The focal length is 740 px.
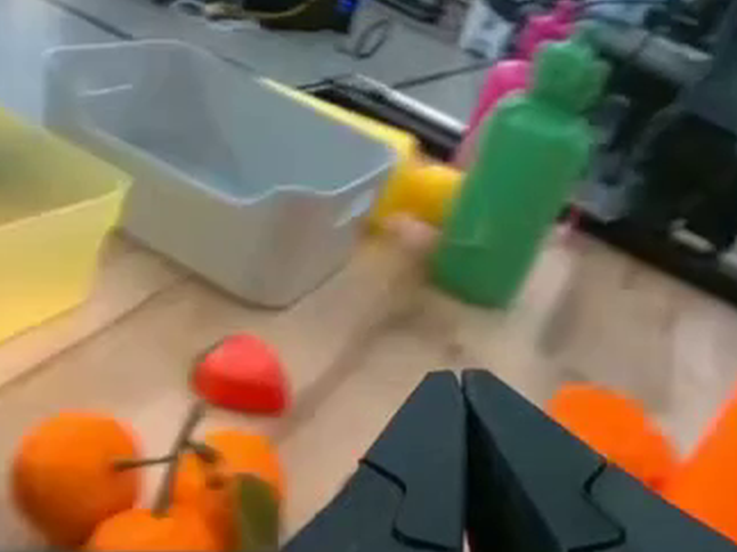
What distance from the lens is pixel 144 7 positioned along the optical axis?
4.162 metres

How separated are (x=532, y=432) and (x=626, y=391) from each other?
43.8 cm

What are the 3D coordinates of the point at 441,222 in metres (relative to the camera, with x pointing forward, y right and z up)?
(0.527, 0.053, 0.038)

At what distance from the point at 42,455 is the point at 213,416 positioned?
0.100 m

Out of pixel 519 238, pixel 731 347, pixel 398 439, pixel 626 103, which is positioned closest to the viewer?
pixel 398 439

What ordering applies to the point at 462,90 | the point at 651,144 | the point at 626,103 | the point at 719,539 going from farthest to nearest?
the point at 462,90 → the point at 626,103 → the point at 651,144 → the point at 719,539

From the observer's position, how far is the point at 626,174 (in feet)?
2.804

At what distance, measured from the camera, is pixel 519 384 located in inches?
17.67

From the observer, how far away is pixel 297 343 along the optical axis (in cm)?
41.0

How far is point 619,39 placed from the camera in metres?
1.025

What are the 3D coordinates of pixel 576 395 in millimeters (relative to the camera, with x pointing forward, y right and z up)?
(345, 98, -56)

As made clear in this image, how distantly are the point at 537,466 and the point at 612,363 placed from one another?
46.9 cm

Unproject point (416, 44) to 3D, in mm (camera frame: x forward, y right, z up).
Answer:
(5563, 366, 1750)

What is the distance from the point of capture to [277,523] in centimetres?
26.7

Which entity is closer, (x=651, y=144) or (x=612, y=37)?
(x=651, y=144)

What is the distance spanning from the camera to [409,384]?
411mm

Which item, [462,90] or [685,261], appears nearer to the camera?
[685,261]

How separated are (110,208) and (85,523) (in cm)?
15.6

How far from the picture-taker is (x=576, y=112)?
1.541 feet

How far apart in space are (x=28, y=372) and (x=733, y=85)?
0.626 metres

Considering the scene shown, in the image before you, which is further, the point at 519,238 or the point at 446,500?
the point at 519,238

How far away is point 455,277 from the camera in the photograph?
0.516 m

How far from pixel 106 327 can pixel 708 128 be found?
542mm
